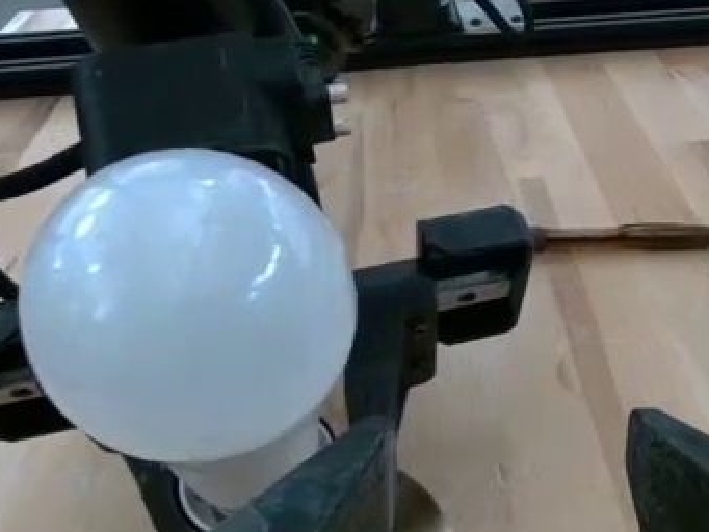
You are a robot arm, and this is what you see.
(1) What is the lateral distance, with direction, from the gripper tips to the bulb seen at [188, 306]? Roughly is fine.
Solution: left: 5 centimetres
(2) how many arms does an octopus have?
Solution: An octopus has eight arms.
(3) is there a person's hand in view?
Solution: no, no hand visible
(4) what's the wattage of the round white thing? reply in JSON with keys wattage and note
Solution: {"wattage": null, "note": "can't tell the wattage from this photo"}
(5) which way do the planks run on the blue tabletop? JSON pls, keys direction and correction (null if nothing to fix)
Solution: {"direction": "roughly away from the camera, toward the top of the photo", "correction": "the tabletop isn't blue, it's light tan wood"}
